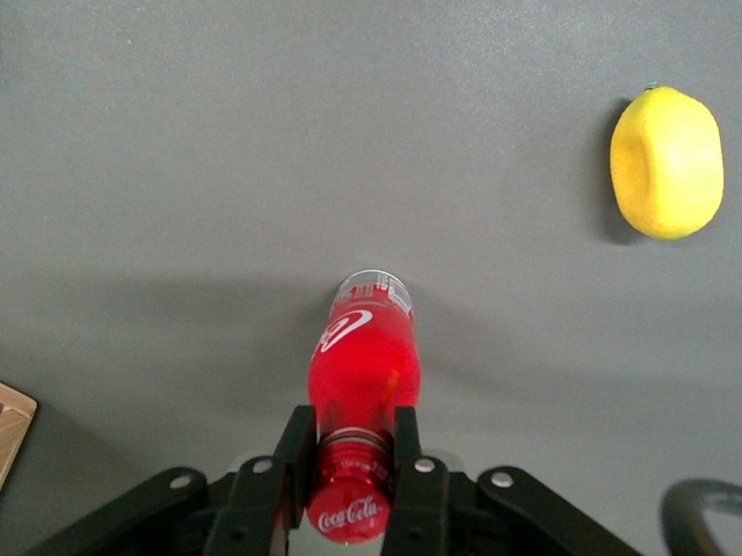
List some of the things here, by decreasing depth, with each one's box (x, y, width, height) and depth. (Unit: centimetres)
1. wooden block: [0, 383, 37, 106]; 31.9 cm
2. yellow lemon: [610, 86, 113, 154]; 23.4 cm

